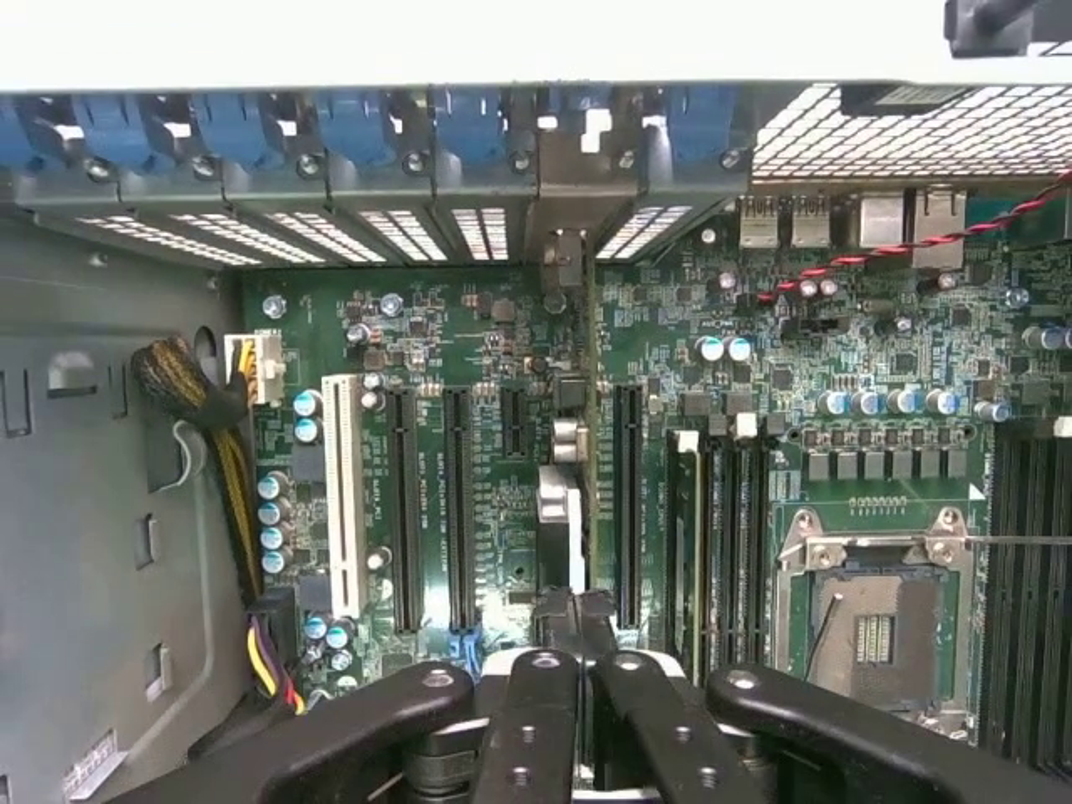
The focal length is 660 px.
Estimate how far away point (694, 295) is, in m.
0.24
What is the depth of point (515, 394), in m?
0.24
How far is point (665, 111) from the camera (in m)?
0.12
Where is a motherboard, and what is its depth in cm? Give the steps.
Position in the image: (709, 439)
Opposite edges: (255, 426), (1006, 479)
Size in pixels = √((1006 - 255)² + (479 - 426)²) = 753 px
Actual size ≈ 28.0 cm
Depth = focal length × actual size / size in pixels = 660 × 28.0 / 753 = 24.5 cm
